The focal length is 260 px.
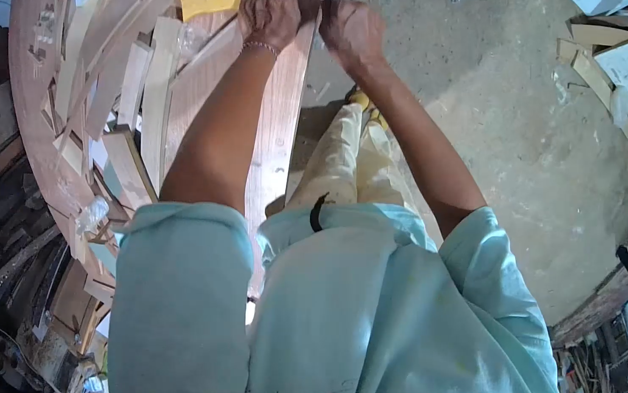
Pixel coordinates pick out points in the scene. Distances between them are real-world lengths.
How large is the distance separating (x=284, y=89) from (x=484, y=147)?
1.155 metres

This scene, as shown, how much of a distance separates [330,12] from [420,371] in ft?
1.102

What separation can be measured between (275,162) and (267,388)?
0.353 metres

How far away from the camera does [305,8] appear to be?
0.274 meters

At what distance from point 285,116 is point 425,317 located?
319 millimetres

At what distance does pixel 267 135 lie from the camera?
400 mm

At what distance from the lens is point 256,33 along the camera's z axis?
27.2 centimetres

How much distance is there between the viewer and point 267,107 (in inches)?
14.62

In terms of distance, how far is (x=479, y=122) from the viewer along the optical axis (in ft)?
3.308

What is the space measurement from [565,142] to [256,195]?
1600 mm

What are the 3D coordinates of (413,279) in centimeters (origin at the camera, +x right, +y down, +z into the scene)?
(9.3, 8.0, 22.6)

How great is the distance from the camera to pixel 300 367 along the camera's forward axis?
0.136 metres

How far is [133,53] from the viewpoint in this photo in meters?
0.292

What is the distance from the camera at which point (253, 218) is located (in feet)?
1.688

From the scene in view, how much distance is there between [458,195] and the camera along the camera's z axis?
0.247 meters

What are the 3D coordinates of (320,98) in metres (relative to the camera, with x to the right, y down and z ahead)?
(0.027, -0.431, 1.096)

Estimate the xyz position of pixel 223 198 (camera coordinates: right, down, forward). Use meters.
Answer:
(-0.066, 0.001, 0.183)
